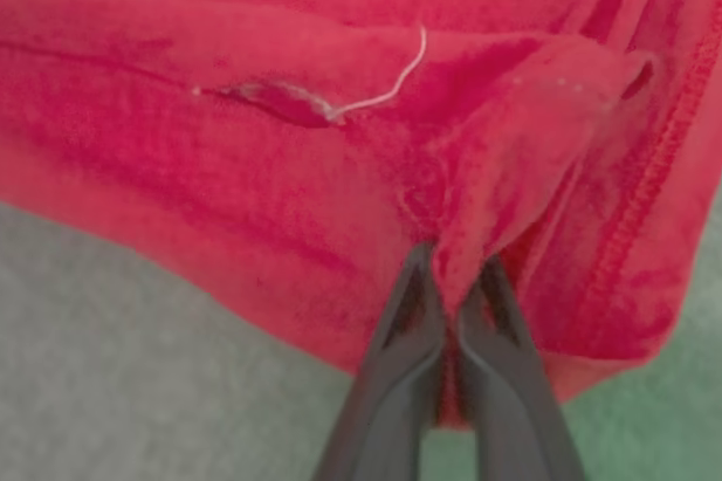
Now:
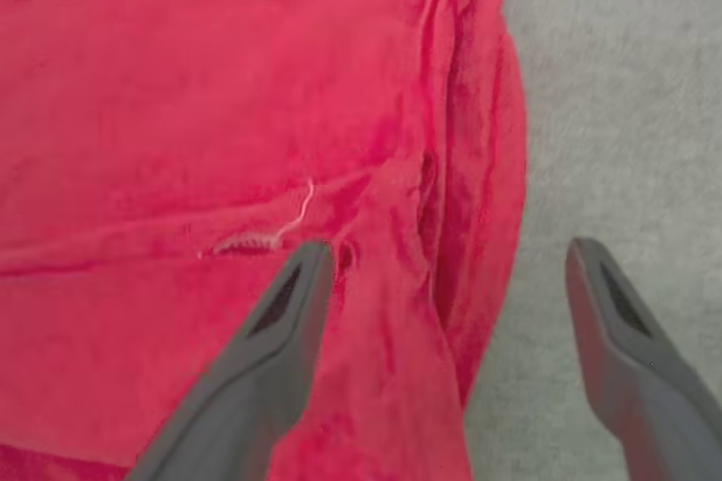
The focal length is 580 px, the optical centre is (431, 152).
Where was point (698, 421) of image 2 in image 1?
on the gripper
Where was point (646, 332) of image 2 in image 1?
on the gripper
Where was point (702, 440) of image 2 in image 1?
on the gripper
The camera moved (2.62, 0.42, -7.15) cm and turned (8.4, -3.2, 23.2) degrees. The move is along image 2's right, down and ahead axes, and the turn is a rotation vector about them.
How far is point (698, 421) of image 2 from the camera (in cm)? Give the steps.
Match in image 1: it moves with the camera, so can't triangulate
Depth by eye ≈ 6.8 cm
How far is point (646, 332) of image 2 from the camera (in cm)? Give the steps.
Match in image 1: it moves with the camera, so can't triangulate
Depth by eye ≈ 8.4 cm
